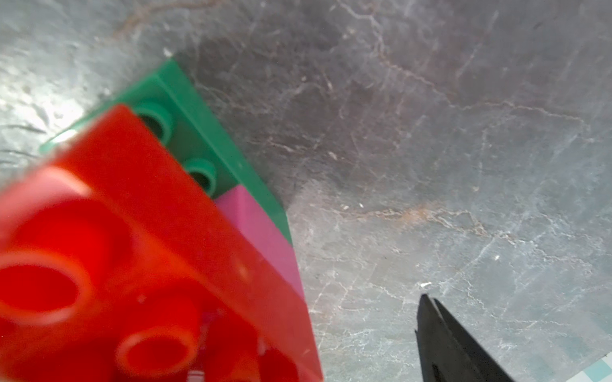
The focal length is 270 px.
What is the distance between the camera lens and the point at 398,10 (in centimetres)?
7.8

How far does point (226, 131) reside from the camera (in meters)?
0.087

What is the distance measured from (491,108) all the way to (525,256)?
0.377 feet

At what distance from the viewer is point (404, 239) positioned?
0.442ft

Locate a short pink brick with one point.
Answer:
(262, 232)

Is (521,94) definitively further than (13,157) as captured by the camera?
Yes

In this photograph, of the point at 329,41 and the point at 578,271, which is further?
the point at 578,271

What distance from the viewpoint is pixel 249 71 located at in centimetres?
7.9

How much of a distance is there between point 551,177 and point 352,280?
11.5cm

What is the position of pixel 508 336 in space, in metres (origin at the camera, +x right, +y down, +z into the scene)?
(0.172, 0.114, 0.232)

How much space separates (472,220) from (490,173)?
2.7 centimetres

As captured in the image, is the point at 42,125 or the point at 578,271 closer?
the point at 42,125

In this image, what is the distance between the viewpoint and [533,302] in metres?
0.208

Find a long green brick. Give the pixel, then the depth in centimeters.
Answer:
(200, 106), 7.8 centimeters

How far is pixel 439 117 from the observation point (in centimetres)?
10.1

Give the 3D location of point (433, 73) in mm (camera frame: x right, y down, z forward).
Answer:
(45, -39, 91)

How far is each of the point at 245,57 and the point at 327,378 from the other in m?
0.197

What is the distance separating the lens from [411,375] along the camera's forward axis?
0.225 metres

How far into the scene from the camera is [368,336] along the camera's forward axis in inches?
6.90
